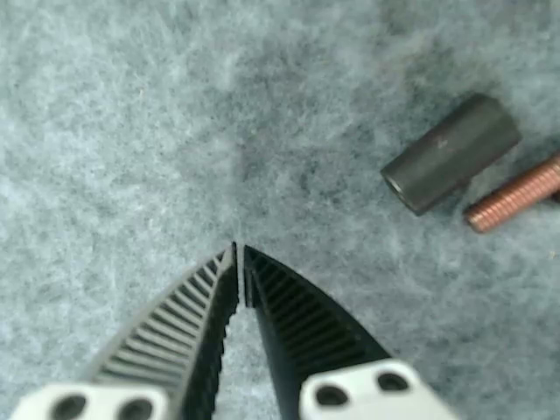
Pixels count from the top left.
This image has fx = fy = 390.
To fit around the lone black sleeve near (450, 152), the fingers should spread 17 millimetres.
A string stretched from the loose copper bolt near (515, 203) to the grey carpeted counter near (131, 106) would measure 116 millimetres.
